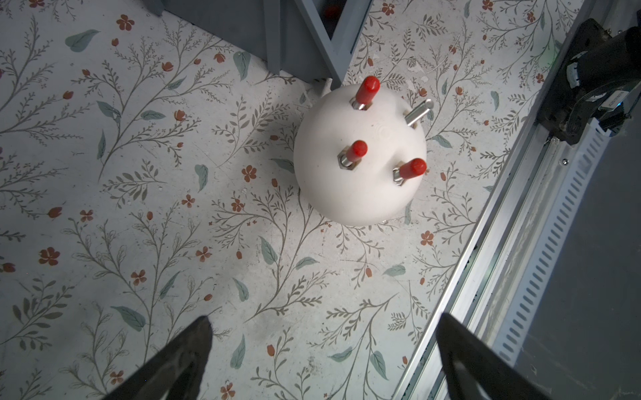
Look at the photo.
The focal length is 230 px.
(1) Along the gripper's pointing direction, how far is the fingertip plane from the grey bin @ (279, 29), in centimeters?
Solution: 18.0
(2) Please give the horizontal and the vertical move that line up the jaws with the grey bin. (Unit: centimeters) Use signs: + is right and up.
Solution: -3.7, 12.4
